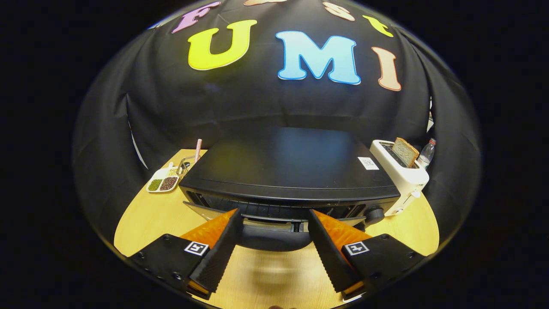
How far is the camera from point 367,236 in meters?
0.07

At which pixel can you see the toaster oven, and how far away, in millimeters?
(289, 169), 192 millimeters

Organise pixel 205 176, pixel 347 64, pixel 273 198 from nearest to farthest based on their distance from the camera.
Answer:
pixel 273 198 < pixel 205 176 < pixel 347 64

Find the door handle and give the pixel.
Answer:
(273, 239)

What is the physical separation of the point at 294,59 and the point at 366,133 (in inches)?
20.55

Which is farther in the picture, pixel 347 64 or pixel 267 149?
pixel 347 64

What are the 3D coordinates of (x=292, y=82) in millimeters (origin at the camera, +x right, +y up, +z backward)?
(55, 337, -467)

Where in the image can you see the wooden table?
[148, 219]

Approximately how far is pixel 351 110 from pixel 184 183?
2.153 feet

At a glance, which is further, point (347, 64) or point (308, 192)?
point (347, 64)

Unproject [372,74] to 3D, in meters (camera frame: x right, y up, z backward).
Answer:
(0.448, 0.447, -0.415)

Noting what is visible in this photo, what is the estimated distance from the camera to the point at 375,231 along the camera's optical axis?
0.765 ft

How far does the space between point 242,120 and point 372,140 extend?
66.6cm

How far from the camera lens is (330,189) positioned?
154 millimetres

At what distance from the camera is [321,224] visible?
10.7 centimetres

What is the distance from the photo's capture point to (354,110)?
20.81 inches

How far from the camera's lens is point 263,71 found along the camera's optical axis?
43.4 cm

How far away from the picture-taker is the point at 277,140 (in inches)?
10.94

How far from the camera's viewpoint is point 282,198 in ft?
0.47

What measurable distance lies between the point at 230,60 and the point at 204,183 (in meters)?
0.53

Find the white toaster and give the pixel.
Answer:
[401,171]
